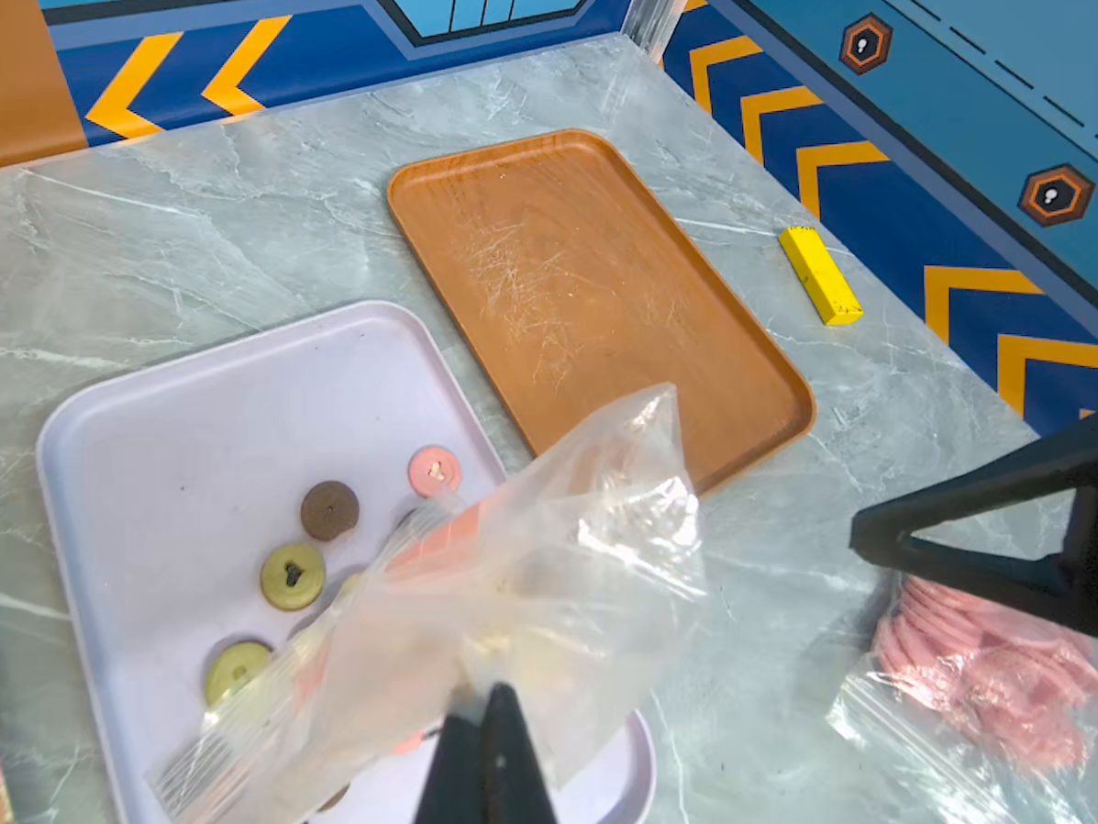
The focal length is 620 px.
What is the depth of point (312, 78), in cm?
53.1
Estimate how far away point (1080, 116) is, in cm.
46.4
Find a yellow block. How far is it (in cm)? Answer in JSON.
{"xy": [819, 275], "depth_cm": 51.6}
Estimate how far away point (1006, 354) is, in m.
0.553
